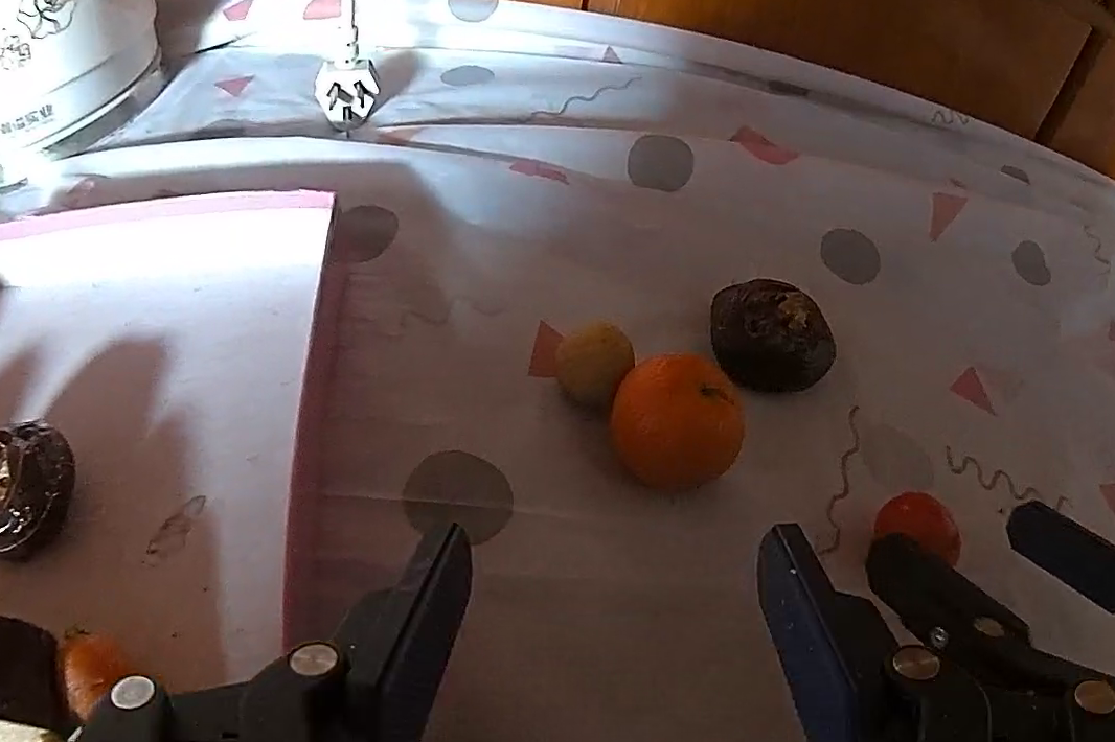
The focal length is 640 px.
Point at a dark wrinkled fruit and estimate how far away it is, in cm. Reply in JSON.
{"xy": [771, 337], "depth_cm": 21.6}
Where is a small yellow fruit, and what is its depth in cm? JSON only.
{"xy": [596, 355], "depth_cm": 19.4}
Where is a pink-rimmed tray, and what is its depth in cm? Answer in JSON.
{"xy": [173, 331], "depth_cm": 18.3}
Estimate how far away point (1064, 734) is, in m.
0.06
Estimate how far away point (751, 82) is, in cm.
39.0
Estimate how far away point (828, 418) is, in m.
0.23
